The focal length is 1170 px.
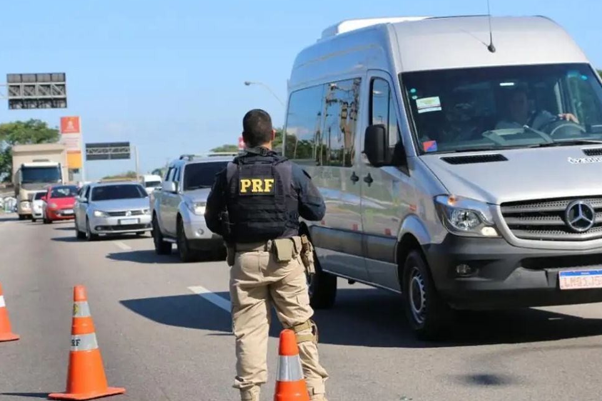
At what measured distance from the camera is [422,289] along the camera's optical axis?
944cm

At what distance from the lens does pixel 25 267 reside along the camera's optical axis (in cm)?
2155

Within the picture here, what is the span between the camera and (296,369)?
19.2 ft

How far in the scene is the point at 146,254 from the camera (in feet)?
77.2

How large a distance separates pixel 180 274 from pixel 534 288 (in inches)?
397

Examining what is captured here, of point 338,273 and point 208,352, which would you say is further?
point 338,273

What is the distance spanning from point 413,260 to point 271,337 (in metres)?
1.75

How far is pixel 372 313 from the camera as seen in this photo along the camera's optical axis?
1195 centimetres

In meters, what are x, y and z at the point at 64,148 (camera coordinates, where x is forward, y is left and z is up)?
(63.08, 12.72, 2.81)

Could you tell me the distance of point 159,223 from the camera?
2292 centimetres

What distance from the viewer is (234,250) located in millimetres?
6666

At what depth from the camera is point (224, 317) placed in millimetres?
12229

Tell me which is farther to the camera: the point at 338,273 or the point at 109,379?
the point at 338,273

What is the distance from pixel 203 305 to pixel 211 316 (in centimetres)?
111

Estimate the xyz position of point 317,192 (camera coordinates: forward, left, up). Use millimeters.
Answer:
(6762, -96, 49)

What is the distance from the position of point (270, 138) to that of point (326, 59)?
558 centimetres

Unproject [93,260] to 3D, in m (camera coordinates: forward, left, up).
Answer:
(22.68, 4.02, -1.16)

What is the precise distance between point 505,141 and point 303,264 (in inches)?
138

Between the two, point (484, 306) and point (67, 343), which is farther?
point (67, 343)

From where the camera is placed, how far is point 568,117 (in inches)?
391

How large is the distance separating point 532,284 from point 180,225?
41.2 ft
